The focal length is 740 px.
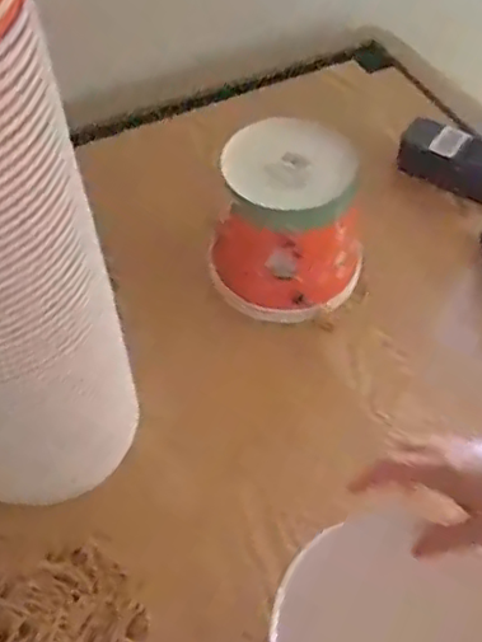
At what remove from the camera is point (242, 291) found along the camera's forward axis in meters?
0.755

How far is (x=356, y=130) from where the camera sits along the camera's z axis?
102.3 centimetres

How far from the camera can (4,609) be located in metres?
0.560

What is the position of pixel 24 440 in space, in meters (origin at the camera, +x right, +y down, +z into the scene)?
(-0.172, 0.095, 0.603)

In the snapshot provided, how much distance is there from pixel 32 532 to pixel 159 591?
0.384ft

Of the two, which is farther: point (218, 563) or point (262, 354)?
point (262, 354)

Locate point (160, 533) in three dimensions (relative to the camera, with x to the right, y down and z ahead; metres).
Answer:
(-0.067, 0.179, 0.637)

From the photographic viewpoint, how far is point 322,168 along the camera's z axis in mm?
688

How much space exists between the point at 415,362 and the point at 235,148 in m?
0.280

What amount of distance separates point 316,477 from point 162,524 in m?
0.143

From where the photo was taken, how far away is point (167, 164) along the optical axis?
1.009 metres

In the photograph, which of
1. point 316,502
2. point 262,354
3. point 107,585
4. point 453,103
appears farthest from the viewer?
point 453,103

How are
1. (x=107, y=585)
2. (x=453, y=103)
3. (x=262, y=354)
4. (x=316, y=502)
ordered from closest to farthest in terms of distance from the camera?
(x=107, y=585), (x=316, y=502), (x=262, y=354), (x=453, y=103)

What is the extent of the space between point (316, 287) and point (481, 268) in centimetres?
20.0

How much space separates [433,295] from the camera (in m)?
0.778

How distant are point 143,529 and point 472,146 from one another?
0.569 metres

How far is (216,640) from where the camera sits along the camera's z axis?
591 mm

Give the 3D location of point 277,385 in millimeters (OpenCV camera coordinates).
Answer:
(36, 62, 719)

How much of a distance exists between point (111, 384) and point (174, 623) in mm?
199

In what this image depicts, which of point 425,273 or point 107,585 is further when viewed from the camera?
point 425,273

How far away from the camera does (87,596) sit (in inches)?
23.09

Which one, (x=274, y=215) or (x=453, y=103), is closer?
(x=274, y=215)

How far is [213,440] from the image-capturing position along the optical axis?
2.256 ft
